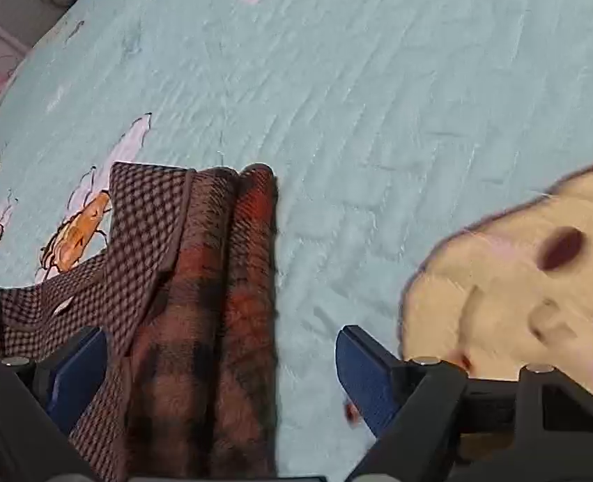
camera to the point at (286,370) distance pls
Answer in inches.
Approximately 6.7 in.

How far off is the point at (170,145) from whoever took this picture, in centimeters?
About 33.2 cm.

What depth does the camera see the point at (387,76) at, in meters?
Approximately 0.214 m.

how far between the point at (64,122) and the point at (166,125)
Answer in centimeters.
roughly 30.7 cm

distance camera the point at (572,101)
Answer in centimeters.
Somewhere near 14.5 cm.

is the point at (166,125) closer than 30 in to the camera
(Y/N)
Y

